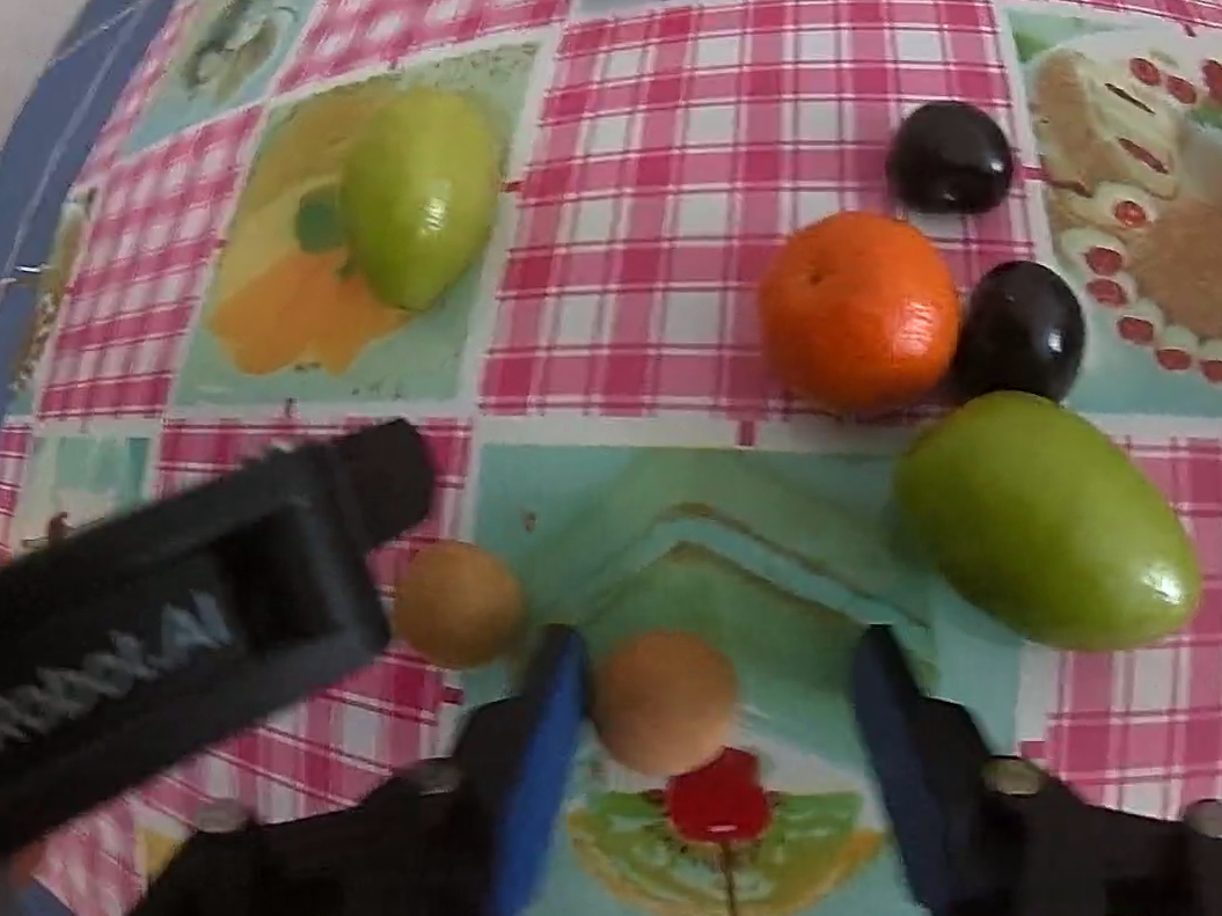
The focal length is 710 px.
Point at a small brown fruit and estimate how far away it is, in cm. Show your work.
Position in the image: (665, 702)
Edge pixels: (594, 728), (737, 677)
Span in pixels = √((737 - 594)² + (728 - 677)²) = 152 px
Physical span ≈ 2.6 cm
Depth = focal length · physical span / span in pixels = 710 · 2.6 / 152 = 12.1 cm
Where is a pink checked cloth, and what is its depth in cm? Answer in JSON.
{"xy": [716, 105], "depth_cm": 16.1}
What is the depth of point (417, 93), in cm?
14.3
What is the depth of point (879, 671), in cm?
10.2
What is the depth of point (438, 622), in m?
0.122
